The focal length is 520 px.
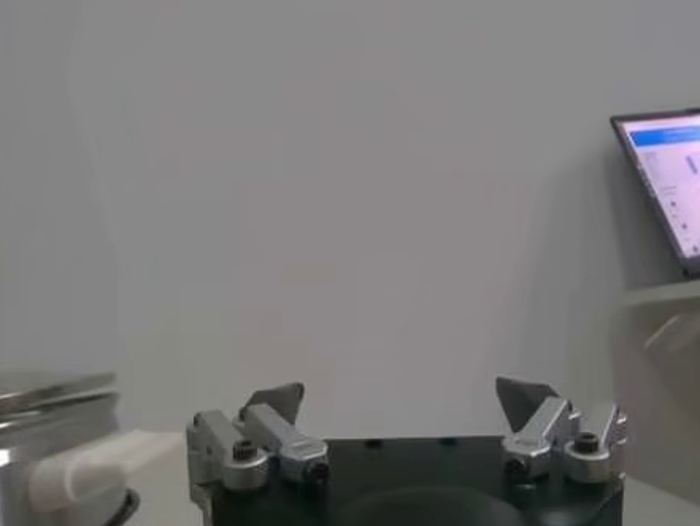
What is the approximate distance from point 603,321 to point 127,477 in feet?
2.056

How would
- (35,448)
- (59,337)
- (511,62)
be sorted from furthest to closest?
(511,62)
(59,337)
(35,448)

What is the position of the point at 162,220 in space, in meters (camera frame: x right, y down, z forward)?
(-0.234, -0.053, 0.676)

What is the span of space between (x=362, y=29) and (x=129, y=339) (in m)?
0.504

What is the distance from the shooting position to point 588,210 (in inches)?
27.97

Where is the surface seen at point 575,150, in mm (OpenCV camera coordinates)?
(318, -159, 720)

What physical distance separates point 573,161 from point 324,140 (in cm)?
34.8

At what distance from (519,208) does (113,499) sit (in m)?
0.583

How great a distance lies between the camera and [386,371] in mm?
672

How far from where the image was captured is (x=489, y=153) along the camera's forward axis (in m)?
0.711

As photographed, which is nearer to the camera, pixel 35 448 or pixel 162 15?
pixel 35 448

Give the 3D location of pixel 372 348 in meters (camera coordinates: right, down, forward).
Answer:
(0.030, 0.111, 0.675)

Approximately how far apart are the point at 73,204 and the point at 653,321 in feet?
2.459

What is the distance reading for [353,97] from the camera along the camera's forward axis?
0.706 meters

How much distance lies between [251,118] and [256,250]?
0.172 metres

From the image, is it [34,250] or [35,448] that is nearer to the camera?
[35,448]

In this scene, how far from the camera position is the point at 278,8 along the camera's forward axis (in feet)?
2.333

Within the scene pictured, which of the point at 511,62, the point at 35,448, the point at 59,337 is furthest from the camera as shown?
the point at 511,62

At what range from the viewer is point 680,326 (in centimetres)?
59.7

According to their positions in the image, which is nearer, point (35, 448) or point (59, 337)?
point (35, 448)

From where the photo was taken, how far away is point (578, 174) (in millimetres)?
716

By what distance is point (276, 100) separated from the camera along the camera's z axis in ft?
2.293

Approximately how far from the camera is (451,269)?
2.269 feet
